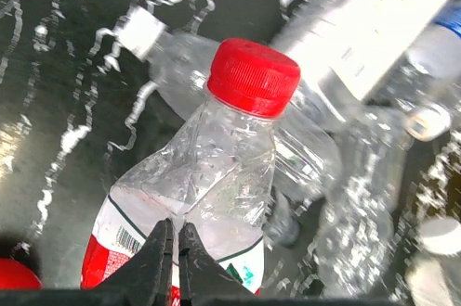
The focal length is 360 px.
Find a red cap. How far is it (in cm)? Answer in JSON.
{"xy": [254, 77], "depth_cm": 12.1}
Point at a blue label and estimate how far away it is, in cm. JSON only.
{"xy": [458, 17], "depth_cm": 33.2}
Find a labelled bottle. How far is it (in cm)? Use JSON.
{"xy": [352, 31], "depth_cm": 26.1}
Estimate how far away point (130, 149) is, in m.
0.31
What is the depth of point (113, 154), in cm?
30.7
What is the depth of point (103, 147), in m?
0.30
